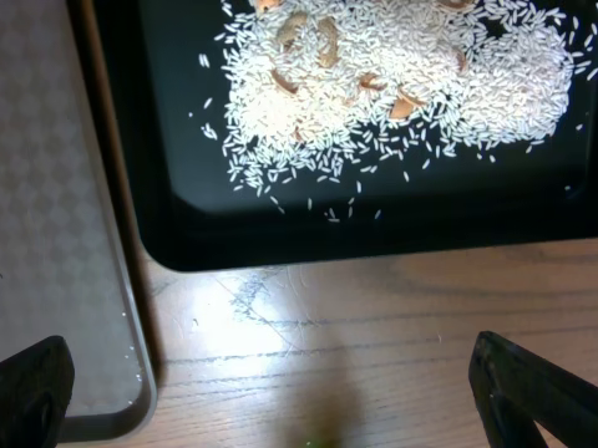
Query: Sideways move to line up with the black tray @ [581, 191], please. Report lengths in cm.
Result: right by 18.9
Query: find the forward offset of the black tray from the fingertips along the gripper's pointing direction
Report lengths in cm. Leave out the unit.
Result: 15.4
